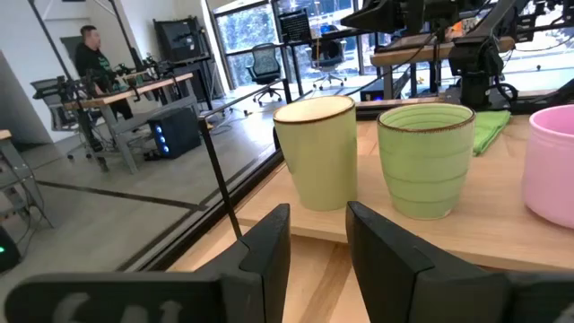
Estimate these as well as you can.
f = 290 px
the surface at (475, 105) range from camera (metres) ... 0.65
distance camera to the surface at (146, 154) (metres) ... 3.43
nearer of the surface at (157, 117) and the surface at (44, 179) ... surface at (157, 117)
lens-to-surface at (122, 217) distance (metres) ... 2.37
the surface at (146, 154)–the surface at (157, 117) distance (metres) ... 0.54
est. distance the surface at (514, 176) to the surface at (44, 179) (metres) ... 4.76
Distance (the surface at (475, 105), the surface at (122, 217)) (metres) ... 2.55
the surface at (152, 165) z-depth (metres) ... 3.39
